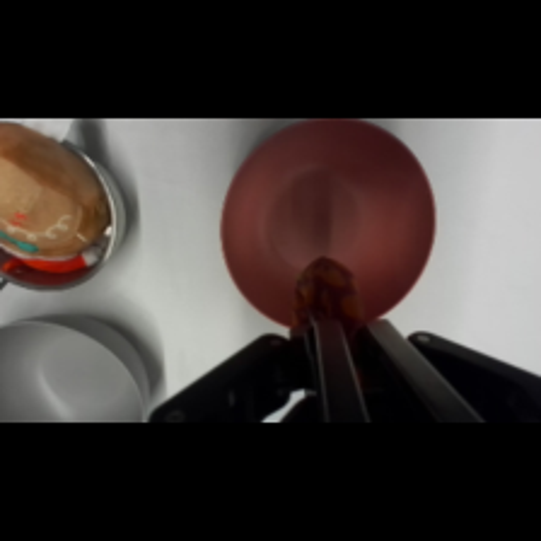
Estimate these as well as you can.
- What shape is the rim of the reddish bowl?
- Round
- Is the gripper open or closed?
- The gripper is partly closed, with something between its jaws.
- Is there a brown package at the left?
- Yes, there is a brown package at the left.
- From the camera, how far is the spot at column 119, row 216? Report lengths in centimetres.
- 25.4 cm
